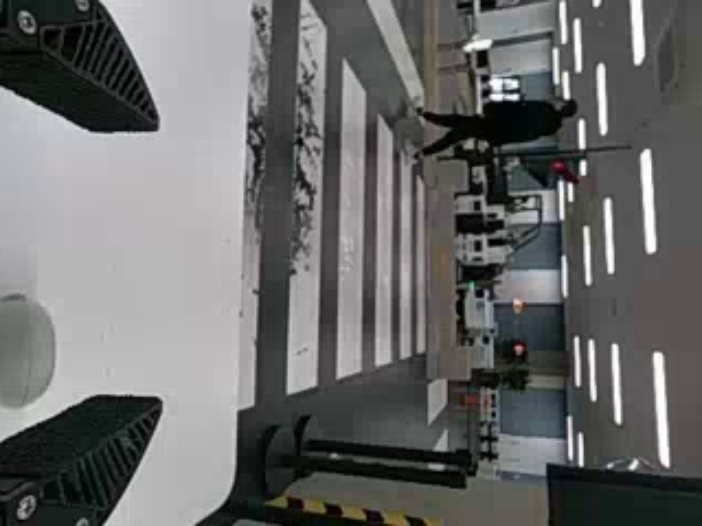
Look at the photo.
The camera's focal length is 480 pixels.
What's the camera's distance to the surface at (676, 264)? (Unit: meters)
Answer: 4.97 metres
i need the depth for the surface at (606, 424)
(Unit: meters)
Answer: 8.38 metres
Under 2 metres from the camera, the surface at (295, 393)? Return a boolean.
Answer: false
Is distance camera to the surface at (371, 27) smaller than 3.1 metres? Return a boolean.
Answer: false
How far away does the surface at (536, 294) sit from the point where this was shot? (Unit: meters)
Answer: 12.72 metres
